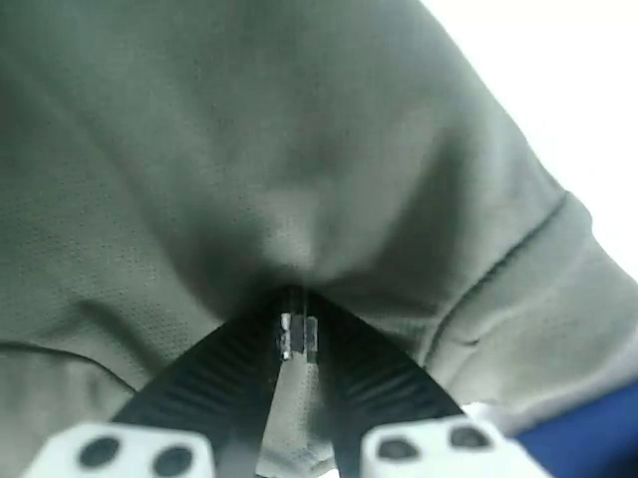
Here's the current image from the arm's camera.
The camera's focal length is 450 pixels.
I'd like the distance from the camera to point 244,25. Answer in inches. A rough figure will do. Just the number. -> 4
How far are point 244,25 and point 508,263 from each other? Answer in inches. A rough figure will do. Just the number. -> 3
How far from the camera would you say point 185,214 is? Answer in inches. A rough figure will do. Just the number. -> 4
